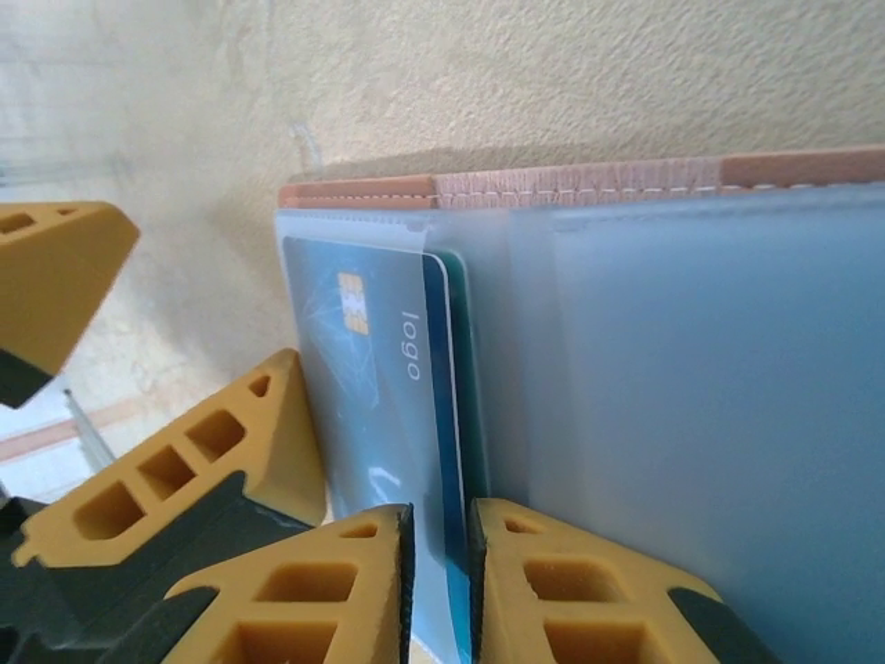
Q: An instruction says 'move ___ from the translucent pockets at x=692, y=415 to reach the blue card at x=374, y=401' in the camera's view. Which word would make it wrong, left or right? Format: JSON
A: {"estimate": "right"}
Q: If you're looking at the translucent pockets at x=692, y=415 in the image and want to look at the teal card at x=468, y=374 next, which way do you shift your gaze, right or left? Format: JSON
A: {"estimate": "left"}
